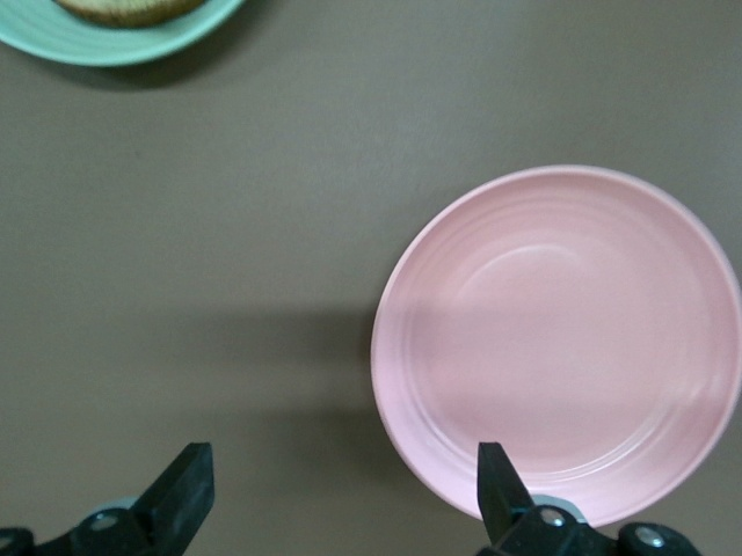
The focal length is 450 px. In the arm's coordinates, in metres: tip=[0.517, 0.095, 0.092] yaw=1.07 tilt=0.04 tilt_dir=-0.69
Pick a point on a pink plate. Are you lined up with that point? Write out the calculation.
Pink plate: at (558, 317)
Where the gripper would land: (358, 368)
Error right in the image ≈ 0.116 m
Error up in the image ≈ 0.028 m
Image right, in the arm's axes = (cos(yaw), sin(yaw)) = (cos(1.07), sin(1.07)) = (0.480, 0.877)
Image up, in the arm's axes = (-sin(yaw), cos(yaw)) = (-0.877, 0.480)
Move = error right * image right + error up * image up = 0.116 * (0.480, 0.877) + 0.028 * (-0.877, 0.480) = (0.031, 0.115) m
Goal = tip + move = (0.517, 0.095) + (0.031, 0.115) = (0.548, 0.210) m
Distance to move = sqrt(0.031^2 + 0.115^2) = 0.119 m
Lined up (within 0.02 m)? 0.119 >= 0.02, so no
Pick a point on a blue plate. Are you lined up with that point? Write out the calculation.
Blue plate: at (35, 26)
Where the gripper would land: (358, 368)
Error right in the image ≈ -0.161 m
Error up in the image ≈ 0.189 m
Image right, in the arm's axes = (cos(yaw), sin(yaw)) = (cos(1.07), sin(1.07)) = (0.480, 0.877)
Image up, in the arm's axes = (-sin(yaw), cos(yaw)) = (-0.877, 0.480)
Move = error right * image right + error up * image up = -0.161 * (0.480, 0.877) + 0.189 * (-0.877, 0.480) = (-0.243, -0.050) m
Goal = tip + move = (0.517, 0.095) + (-0.243, -0.050) = (0.274, 0.045) m
Distance to move = sqrt((-0.243)^2 + (-0.050)^2) = 0.248 m
Lined up (within 0.02 m)? 0.248 >= 0.02, so no
